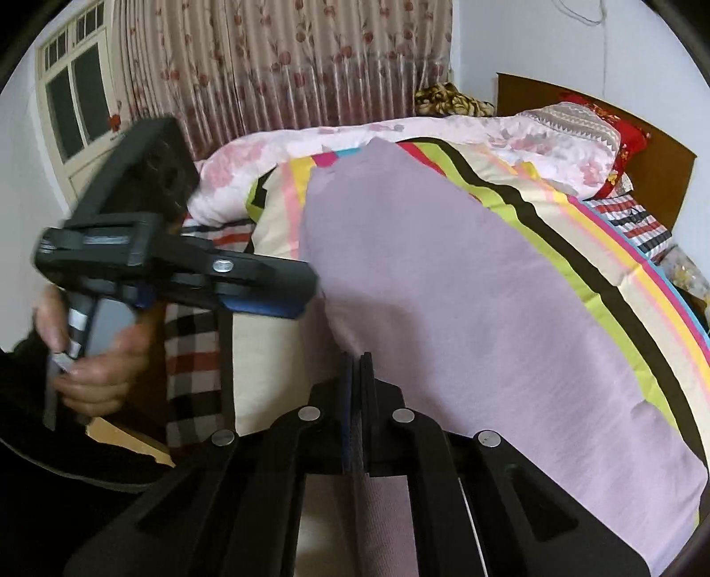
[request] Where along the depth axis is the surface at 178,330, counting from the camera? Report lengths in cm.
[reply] Around 46.1 cm.
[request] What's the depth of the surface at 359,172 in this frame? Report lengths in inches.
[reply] I'd say 13.1 in.
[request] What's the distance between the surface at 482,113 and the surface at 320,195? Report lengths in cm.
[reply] I get 193.5 cm.
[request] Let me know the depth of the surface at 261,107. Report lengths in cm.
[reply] 140.8 cm, roughly.
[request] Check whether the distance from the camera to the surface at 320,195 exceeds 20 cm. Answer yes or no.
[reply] Yes.
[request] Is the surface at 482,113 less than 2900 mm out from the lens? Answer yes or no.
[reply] Yes.
